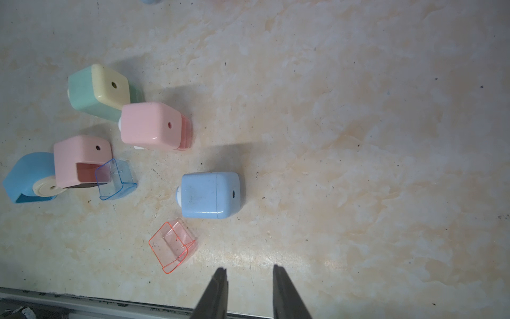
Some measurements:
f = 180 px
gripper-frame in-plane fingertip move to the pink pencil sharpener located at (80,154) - Left by 0.279 m, then down by 0.020 m.
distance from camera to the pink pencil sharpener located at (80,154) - 0.288 m.
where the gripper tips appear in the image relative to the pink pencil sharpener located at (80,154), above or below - Below.
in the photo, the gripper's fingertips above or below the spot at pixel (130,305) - Above.
